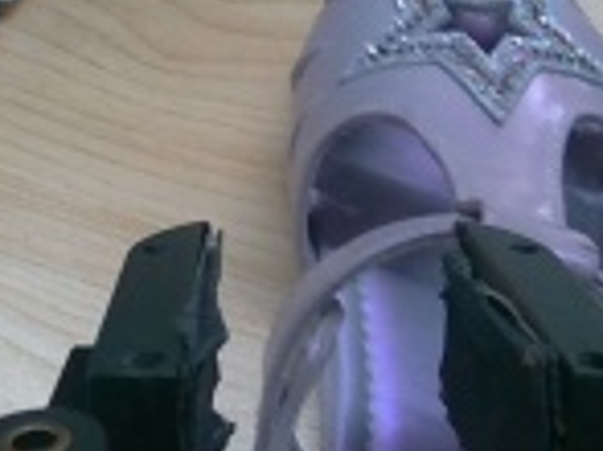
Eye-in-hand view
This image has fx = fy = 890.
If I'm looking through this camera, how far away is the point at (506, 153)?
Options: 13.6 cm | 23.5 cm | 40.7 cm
13.6 cm

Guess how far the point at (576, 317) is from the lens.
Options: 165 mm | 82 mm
82 mm

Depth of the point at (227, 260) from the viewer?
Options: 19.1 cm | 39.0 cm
19.1 cm

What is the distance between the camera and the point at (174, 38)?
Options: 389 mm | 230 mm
230 mm

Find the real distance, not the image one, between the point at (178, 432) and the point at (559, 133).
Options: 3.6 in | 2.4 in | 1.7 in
3.6 in

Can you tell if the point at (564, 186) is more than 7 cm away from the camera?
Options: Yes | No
Yes

